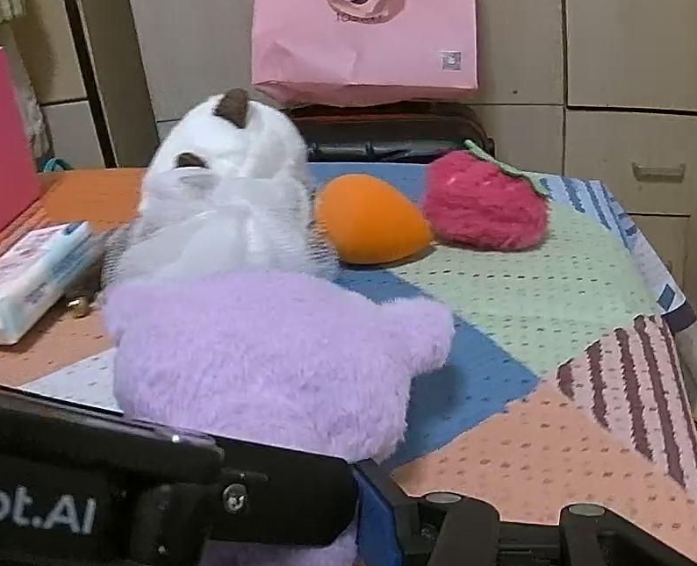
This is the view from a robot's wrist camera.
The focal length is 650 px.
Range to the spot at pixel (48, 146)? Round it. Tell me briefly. I'd estimate 125 cm.
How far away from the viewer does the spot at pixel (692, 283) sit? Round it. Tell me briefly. Maybe 107 cm.
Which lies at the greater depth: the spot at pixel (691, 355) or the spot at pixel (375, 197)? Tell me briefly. The spot at pixel (691, 355) is deeper.
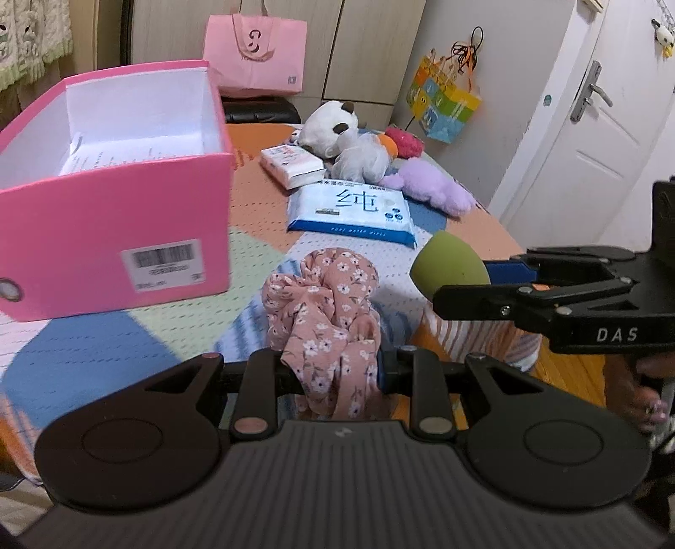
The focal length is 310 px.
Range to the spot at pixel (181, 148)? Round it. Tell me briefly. I'd estimate 34 cm.
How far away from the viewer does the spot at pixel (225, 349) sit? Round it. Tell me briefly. Maybe 18 cm.
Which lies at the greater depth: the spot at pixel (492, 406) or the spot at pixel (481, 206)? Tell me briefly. The spot at pixel (481, 206) is deeper.
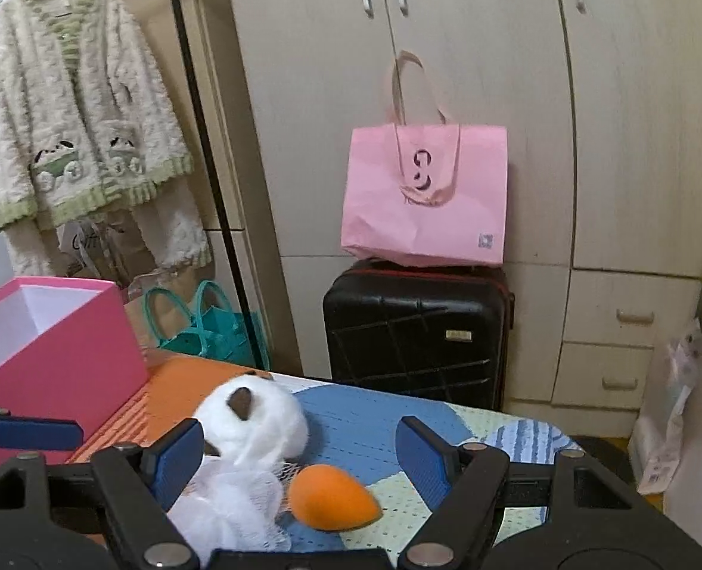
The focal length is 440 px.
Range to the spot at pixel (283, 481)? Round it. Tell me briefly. I'd estimate 28 cm.
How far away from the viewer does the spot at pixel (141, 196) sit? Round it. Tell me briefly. Maybe 104 cm.
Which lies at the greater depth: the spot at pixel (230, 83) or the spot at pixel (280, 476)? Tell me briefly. The spot at pixel (230, 83) is deeper.
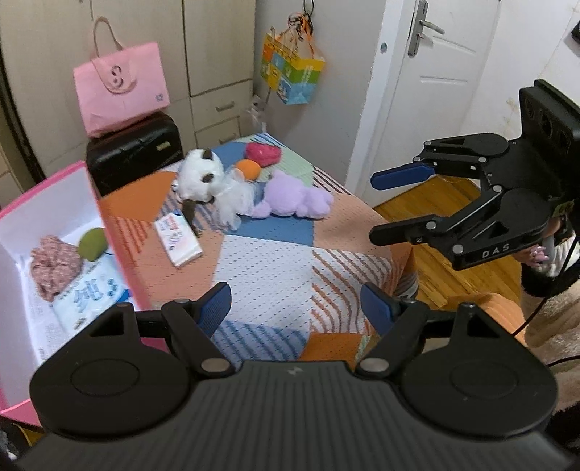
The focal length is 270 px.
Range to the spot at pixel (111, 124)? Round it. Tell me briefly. I'd estimate 70 cm.
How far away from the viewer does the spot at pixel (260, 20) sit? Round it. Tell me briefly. Maybe 95 cm.
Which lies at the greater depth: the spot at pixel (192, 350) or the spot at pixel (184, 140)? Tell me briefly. The spot at pixel (184, 140) is deeper.
